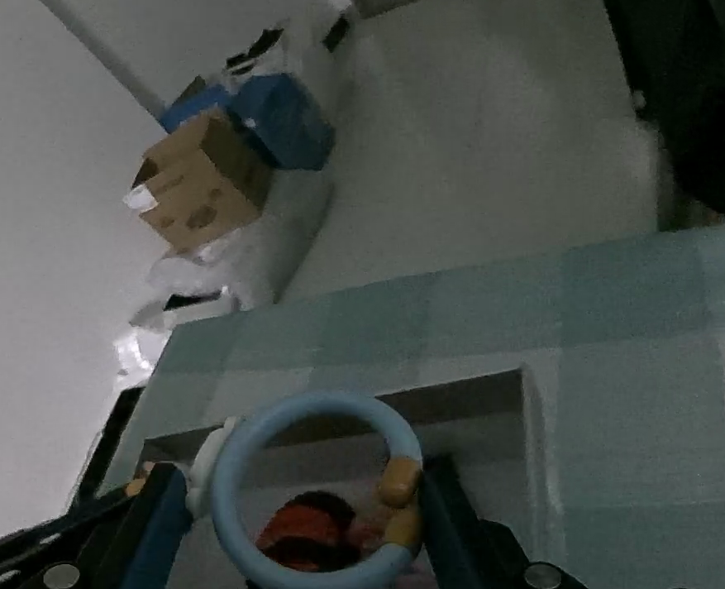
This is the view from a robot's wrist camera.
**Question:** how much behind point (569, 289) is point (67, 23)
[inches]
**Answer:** 31.6 inches

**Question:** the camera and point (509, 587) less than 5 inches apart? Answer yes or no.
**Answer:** yes

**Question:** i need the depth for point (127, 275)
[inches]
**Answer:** 44.6 inches

